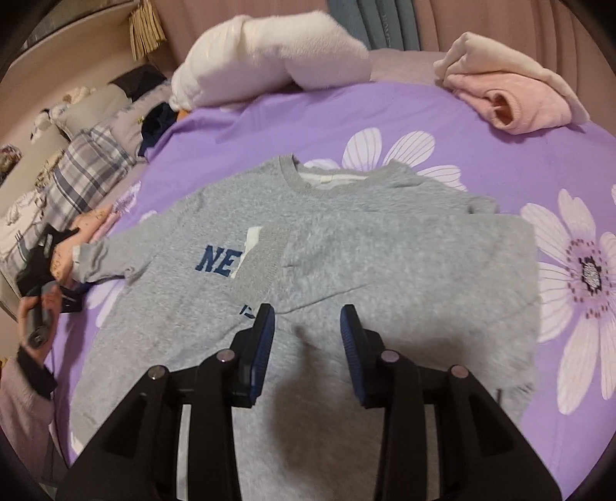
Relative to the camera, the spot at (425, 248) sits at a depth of 178 mm.
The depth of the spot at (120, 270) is 280 mm.
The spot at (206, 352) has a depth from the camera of 169 mm.
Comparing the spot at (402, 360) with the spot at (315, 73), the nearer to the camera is the spot at (402, 360).
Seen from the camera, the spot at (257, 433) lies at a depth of 119 mm.
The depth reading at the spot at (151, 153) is 480 mm.
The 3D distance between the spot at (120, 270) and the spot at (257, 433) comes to 321 mm.
